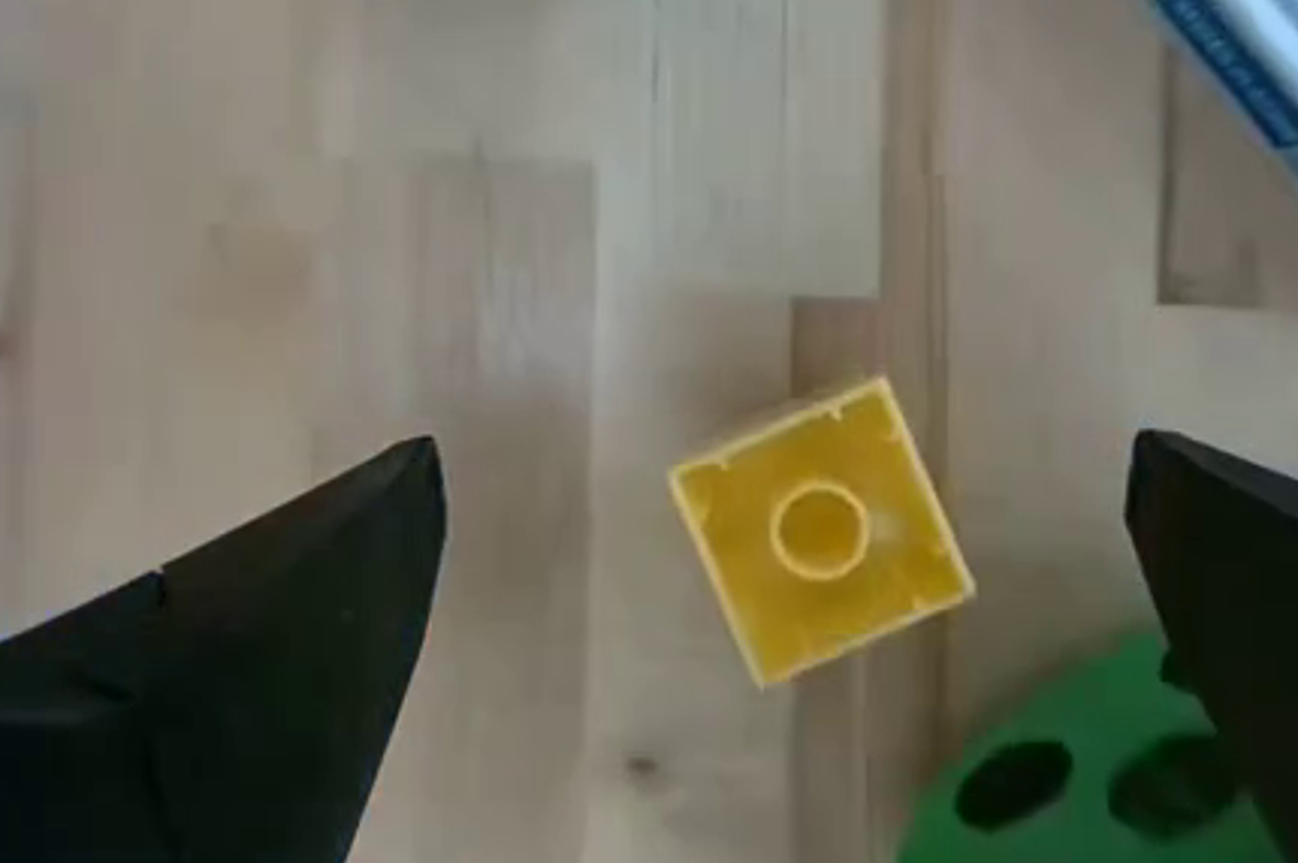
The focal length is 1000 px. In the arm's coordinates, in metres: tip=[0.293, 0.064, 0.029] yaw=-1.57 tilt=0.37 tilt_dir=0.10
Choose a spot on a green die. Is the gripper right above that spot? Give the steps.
Green die: at (1085, 770)
Going straight down, the gripper lands at: (798, 457)
Gap right in the picture ≈ 0.045 m
Gap up in the picture ≈ -0.049 m
Picture right, in the arm's axes = (cos(yaw), sin(yaw)) = (cos(-1.57), sin(-1.57)) = (0.001, -1.000)
Picture up, in the arm's axes = (-sin(yaw), cos(yaw)) = (1.000, 0.001)
Move = gap right · picture right + gap up · picture up = 0.045 · (0.001, -1.000) + (-0.049) · (1.000, 0.001) = (-0.049, -0.045) m
Goal = tip + move = (0.293, 0.064) + (-0.049, -0.045) = (0.244, 0.019) m
Distance to move = √((-0.049)² + (-0.045)²) = 0.067 m
Lined up (within 0.02 m)? 0.067 ≥ 0.02, so no
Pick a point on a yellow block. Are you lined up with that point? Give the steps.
Yellow block: at (819, 532)
Going straight down, the gripper lands at: (798, 457)
Gap right in the picture ≈ 0.003 m
Gap up in the picture ≈ -0.011 m
Picture right, in the arm's axes = (cos(yaw), sin(yaw)) = (cos(-1.57), sin(-1.57)) = (0.001, -1.000)
Picture up, in the arm's axes = (-sin(yaw), cos(yaw)) = (1.000, 0.001)
Move = gap right · picture right + gap up · picture up = 0.003 · (0.001, -1.000) + (-0.011) · (1.000, 0.001) = (-0.011, -0.003) m
Goal = tip + move = (0.293, 0.064) + (-0.011, -0.003) = (0.282, 0.061) m
Distance to move = √((-0.011)² + (-0.003)²) = 0.011 m
Lined up (within 0.02 m)? 0.011 < 0.02, so yes
